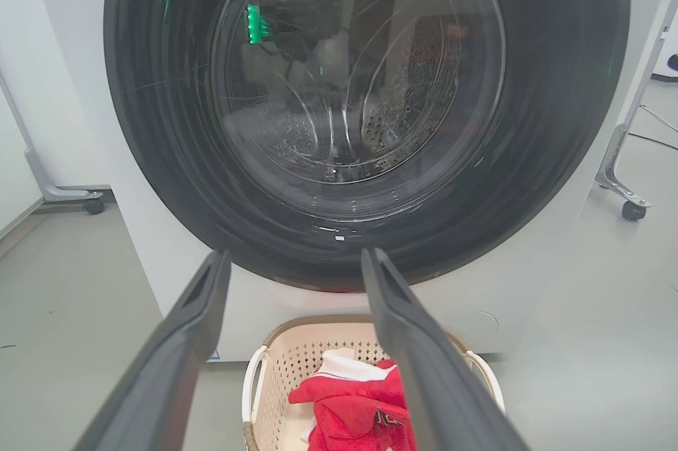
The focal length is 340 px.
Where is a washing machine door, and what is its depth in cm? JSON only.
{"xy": [173, 166], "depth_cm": 36.2}
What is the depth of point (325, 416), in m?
0.434
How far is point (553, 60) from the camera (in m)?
0.289
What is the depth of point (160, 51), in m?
0.316
